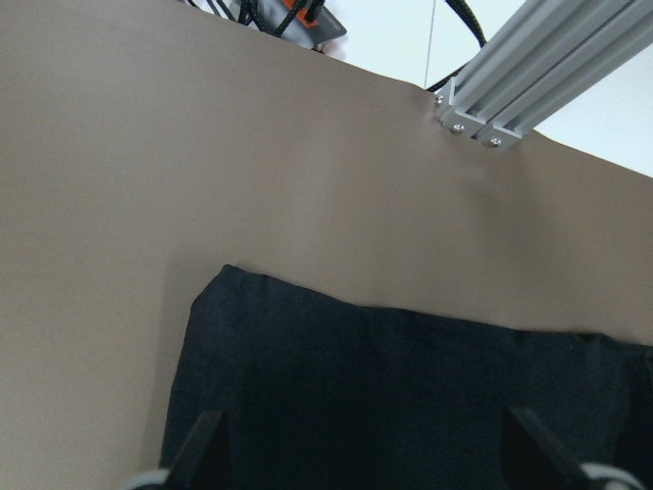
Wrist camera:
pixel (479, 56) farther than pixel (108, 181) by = 5.5 cm
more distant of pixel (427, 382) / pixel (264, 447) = Pixel (427, 382)
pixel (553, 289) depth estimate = 35.6 cm
